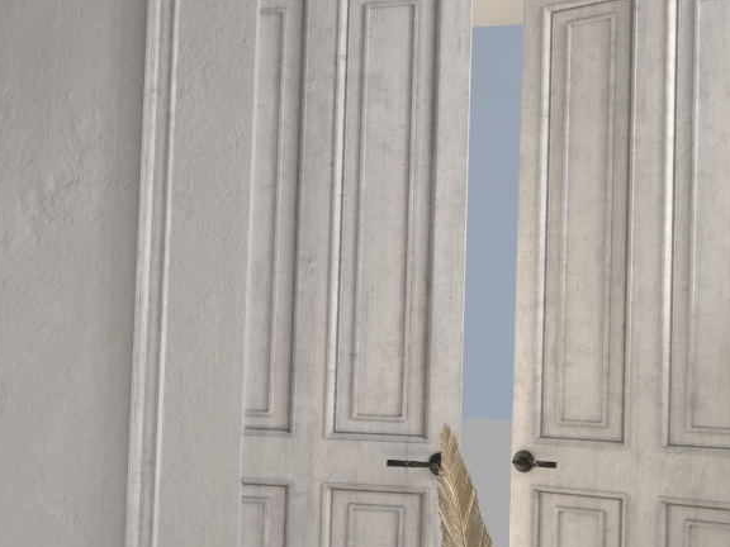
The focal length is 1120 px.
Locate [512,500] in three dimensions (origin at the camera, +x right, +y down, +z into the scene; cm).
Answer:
(55, 84, 411)

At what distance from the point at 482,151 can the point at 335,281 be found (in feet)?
134

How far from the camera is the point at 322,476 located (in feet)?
12.8

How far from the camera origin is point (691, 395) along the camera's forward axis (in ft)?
12.3

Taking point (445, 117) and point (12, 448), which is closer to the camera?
point (445, 117)

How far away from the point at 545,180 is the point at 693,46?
697mm

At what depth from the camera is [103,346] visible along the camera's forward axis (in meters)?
4.16

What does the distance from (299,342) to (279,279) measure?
0.81ft

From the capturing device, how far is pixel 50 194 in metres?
4.29

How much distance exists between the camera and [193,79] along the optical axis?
164 inches

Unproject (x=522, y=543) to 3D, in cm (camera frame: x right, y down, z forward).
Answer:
(58, 99, 406)

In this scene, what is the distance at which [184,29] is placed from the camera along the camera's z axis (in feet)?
13.8

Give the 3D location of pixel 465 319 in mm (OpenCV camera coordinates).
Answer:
(4078, 1879, 45435)

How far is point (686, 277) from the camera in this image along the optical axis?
3.80 meters

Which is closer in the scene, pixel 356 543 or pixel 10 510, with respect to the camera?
pixel 356 543

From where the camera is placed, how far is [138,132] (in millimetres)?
4213

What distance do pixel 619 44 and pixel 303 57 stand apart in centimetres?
113

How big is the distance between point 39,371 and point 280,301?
98cm

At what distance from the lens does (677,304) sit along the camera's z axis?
3.81 meters

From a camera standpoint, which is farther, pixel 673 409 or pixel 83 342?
pixel 83 342

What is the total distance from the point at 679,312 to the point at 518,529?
3.26 feet
